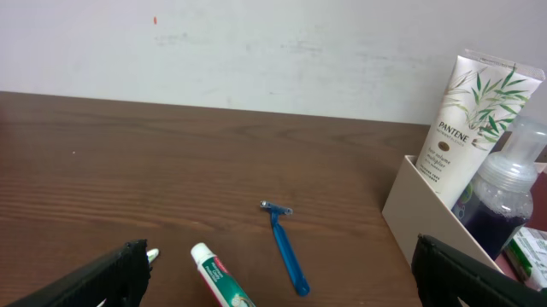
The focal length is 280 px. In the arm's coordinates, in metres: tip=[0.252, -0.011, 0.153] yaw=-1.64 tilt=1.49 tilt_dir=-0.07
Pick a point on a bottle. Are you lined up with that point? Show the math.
Bottle: pixel (492, 209)
Going straight down, the gripper lands: below the picture
Error right in the picture ~ 0.213 m
Error up in the picture ~ 0.130 m
Picture right, in the arm's axes = (cos(yaw), sin(yaw)) = (cos(-1.64), sin(-1.64)) = (-0.069, -0.998)
Picture up, in the arm's axes = (-sin(yaw), cos(yaw)) = (0.998, -0.069)
Move = error right * picture right + error up * picture up = 0.213 * (-0.069, -0.998) + 0.130 * (0.998, -0.069) = (0.115, -0.222) m
Goal = tip + move = (0.252, -0.011) + (0.115, -0.222) = (0.367, -0.233) m
Length of the move = sqrt(0.115**2 + (-0.222)**2) = 0.250 m
Lined up (within 0.02 m)? 0.250 >= 0.02, so no
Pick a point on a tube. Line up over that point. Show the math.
Tube: pixel (492, 83)
Going straight down, the gripper lands: below the picture
Error right in the picture ~ 0.180 m
Error up in the picture ~ 0.166 m
Picture right, in the arm's axes = (cos(yaw), sin(yaw)) = (cos(-1.64), sin(-1.64)) = (-0.069, -0.998)
Picture up, in the arm's axes = (-sin(yaw), cos(yaw)) = (0.998, -0.069)
Move = error right * picture right + error up * picture up = 0.180 * (-0.069, -0.998) + 0.166 * (0.998, -0.069) = (0.153, -0.191) m
Goal = tip + move = (0.252, -0.011) + (0.153, -0.191) = (0.405, -0.202) m
Length of the move = sqrt(0.153**2 + (-0.191)**2) = 0.245 m
Lined up to begin with (within 0.02 m)? 0.245 >= 0.02, so no
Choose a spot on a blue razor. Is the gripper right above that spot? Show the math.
Blue razor: pixel (276, 210)
Going straight down, the gripper lands: below the picture
Error right in the picture ~ 0.020 m
Error up in the picture ~ 0.199 m
Picture right, in the arm's axes = (cos(yaw), sin(yaw)) = (cos(-1.64), sin(-1.64)) = (-0.069, -0.998)
Picture up, in the arm's axes = (-sin(yaw), cos(yaw)) = (0.998, -0.069)
Move = error right * picture right + error up * picture up = 0.020 * (-0.069, -0.998) + 0.199 * (0.998, -0.069) = (0.197, -0.034) m
Goal = tip + move = (0.252, -0.011) + (0.197, -0.034) = (0.449, -0.045) m
Length of the move = sqrt(0.197**2 + (-0.034)**2) = 0.200 m
Lined up (within 0.02 m)? 0.200 >= 0.02, so no
